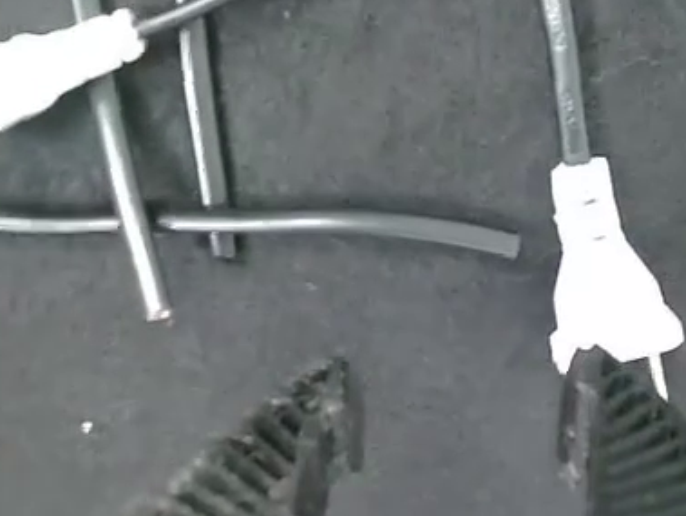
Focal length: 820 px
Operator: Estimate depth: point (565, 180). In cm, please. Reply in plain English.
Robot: It's 15.2 cm away.
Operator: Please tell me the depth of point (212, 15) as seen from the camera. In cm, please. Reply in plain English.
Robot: Estimated at 15.0 cm.
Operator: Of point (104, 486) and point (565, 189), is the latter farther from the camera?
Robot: no
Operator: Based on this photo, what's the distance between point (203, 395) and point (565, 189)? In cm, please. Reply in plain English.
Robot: Approximately 8.4 cm.
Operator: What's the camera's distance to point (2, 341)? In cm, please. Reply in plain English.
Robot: 17.1 cm or so.
